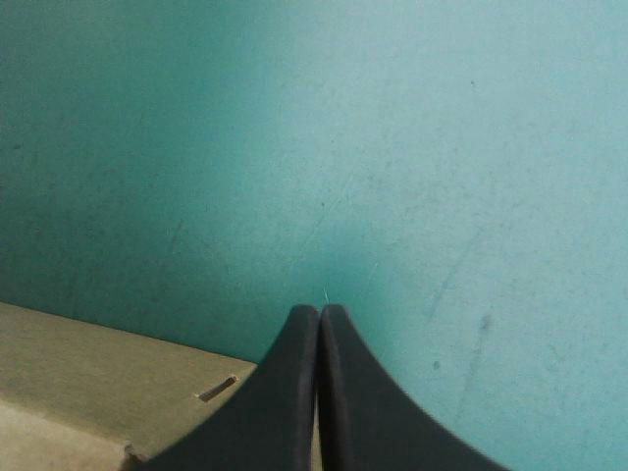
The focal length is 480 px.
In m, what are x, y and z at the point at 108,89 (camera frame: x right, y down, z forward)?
(-0.129, -0.077, 0.307)

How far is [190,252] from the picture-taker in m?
0.30

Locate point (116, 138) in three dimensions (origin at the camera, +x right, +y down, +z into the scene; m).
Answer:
(-0.123, -0.046, 0.305)

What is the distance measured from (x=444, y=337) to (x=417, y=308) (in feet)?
0.07

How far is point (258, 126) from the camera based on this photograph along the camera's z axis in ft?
0.98

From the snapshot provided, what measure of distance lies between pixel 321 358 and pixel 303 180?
0.20 meters

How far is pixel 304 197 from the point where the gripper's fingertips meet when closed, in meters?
0.18

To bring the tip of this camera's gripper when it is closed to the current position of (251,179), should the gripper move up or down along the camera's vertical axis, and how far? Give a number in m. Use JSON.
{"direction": "up", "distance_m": 0.053}

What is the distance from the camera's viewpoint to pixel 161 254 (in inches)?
11.75

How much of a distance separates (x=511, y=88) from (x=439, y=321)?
0.476ft

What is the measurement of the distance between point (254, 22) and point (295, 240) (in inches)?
5.48

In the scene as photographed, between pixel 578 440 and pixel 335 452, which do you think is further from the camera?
pixel 578 440

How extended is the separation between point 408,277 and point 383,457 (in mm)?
232

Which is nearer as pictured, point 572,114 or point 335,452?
point 335,452

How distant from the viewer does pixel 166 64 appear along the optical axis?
306mm

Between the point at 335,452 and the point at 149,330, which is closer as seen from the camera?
the point at 335,452

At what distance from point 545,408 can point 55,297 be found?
29.8 centimetres

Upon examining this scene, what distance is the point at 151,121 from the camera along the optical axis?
30.5 centimetres

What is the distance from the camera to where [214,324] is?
29.4 centimetres

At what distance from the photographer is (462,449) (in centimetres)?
6.5

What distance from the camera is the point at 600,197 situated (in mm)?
285

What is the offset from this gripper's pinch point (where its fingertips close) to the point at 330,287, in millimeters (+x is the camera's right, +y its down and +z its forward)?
(9, 13, 168)

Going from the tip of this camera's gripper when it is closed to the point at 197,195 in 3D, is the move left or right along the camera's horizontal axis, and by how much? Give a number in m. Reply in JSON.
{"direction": "left", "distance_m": 0.072}

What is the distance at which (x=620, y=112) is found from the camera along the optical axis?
0.942 ft

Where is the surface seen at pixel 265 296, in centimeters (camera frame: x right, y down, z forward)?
(-2.9, 5.1, 29.3)
